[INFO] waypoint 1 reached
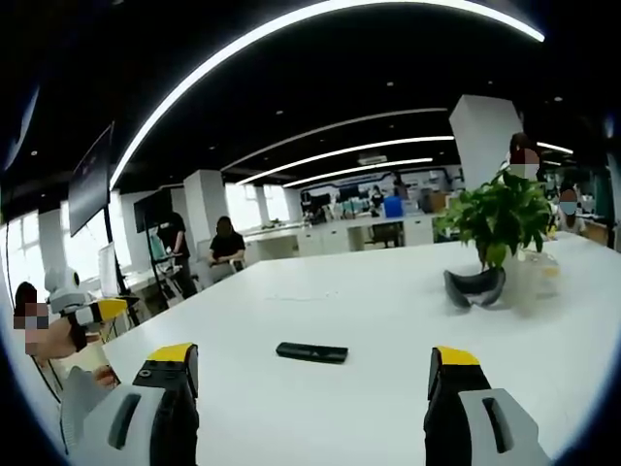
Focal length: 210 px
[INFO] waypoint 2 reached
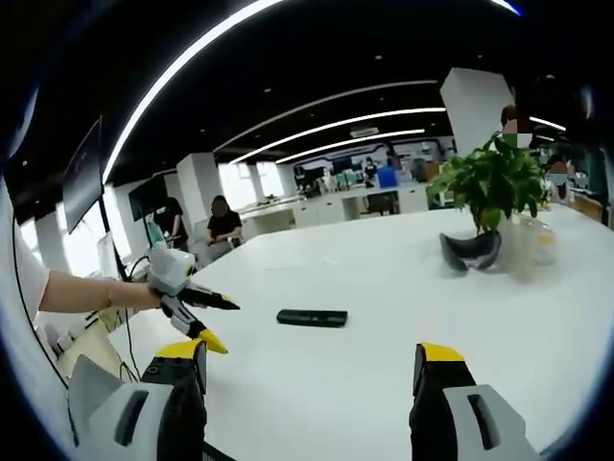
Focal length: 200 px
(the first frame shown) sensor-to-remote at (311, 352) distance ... 1.2ft.
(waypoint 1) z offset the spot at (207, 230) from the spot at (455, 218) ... 9.7ft.
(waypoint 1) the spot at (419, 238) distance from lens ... 7.8ft.
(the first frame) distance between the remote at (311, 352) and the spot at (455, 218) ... 1.7ft.
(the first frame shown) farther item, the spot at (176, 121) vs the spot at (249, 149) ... The spot at (249, 149).
